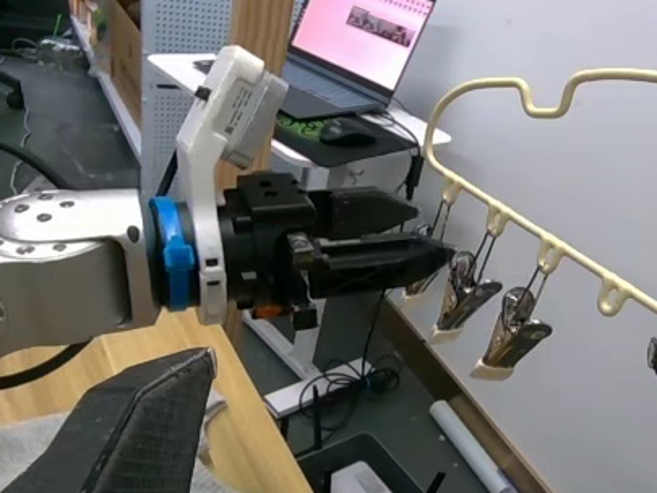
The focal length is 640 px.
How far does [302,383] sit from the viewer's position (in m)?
1.341

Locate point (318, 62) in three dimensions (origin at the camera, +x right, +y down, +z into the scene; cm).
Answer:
(-1.7, -40.1, 142.4)

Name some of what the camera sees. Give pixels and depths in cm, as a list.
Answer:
- laptop (367,23): 135.6 cm

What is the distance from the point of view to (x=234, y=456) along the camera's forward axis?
47.0 centimetres

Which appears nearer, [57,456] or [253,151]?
[57,456]

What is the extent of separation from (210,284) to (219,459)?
0.237 m

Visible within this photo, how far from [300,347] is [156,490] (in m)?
1.309

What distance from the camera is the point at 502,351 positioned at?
314mm

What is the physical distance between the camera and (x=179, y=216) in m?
0.284

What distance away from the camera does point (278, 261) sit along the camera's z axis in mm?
293

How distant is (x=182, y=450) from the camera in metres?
0.092

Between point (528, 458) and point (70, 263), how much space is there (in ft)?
3.938

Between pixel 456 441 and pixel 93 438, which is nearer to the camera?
pixel 93 438

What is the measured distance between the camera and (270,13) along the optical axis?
55.2 centimetres

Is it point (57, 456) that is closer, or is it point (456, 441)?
point (57, 456)

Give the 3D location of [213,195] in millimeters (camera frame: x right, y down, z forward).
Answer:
(-49, -22, 282)

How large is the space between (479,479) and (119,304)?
1.155 meters

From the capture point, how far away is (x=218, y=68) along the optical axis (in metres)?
0.284
